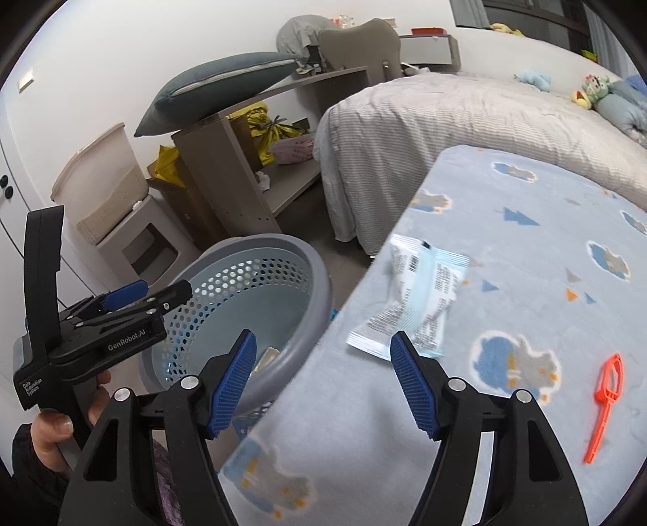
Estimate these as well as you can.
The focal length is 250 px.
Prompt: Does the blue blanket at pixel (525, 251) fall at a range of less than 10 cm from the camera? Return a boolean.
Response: False

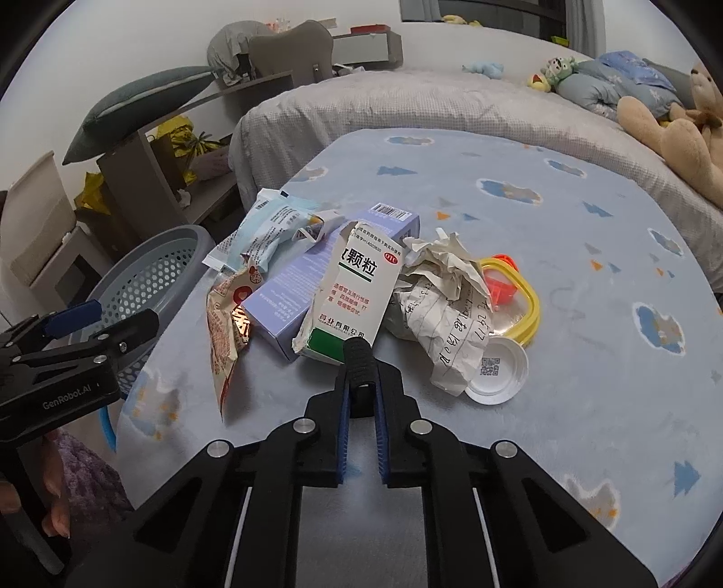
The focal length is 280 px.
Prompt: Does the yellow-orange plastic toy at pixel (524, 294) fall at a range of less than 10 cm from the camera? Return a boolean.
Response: False

